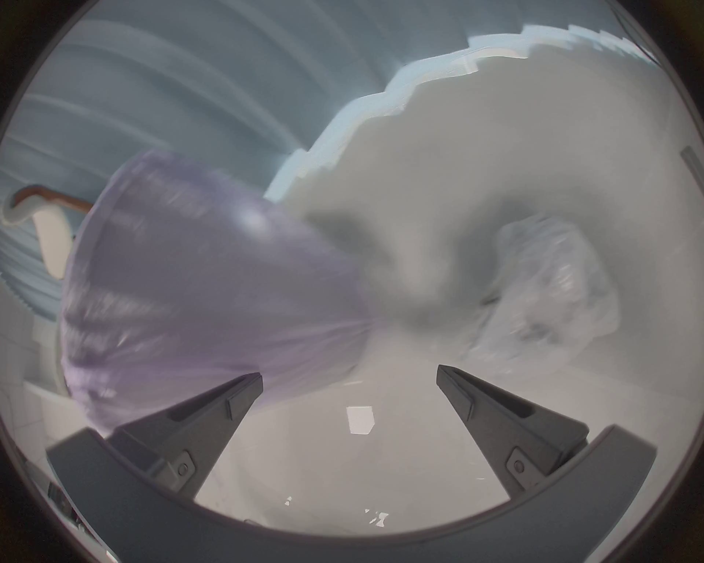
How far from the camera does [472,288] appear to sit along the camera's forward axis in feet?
0.549

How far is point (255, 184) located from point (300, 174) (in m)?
0.127

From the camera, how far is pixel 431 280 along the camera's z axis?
196 mm

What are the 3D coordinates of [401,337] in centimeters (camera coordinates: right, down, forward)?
(5.5, 6.1, 20.2)

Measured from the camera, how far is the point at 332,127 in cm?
38.7

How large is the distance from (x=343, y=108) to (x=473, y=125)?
0.340 metres

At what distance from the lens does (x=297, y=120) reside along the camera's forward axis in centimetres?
33.3

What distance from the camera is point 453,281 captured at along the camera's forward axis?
181mm

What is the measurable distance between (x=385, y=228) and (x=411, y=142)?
0.526ft

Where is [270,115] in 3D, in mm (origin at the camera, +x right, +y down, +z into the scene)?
(-172, -353, 301)

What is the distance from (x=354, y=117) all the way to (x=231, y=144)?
0.317 metres

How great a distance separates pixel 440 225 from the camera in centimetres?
20.2

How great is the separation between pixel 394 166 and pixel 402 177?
0.104 ft

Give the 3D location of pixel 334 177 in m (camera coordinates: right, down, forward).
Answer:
(-0.036, -0.215, 0.357)

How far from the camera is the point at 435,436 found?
150 millimetres

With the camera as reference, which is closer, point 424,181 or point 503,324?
point 503,324

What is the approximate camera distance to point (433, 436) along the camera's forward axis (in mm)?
150

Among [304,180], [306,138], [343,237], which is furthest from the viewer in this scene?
[304,180]

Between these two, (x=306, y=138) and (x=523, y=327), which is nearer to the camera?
(x=523, y=327)

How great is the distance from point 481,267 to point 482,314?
4.6 cm

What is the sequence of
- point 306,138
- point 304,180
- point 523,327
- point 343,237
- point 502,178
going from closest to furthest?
point 523,327 → point 502,178 → point 343,237 → point 306,138 → point 304,180

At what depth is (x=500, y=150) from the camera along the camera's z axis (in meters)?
0.167

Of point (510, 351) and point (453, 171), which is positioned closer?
point (510, 351)
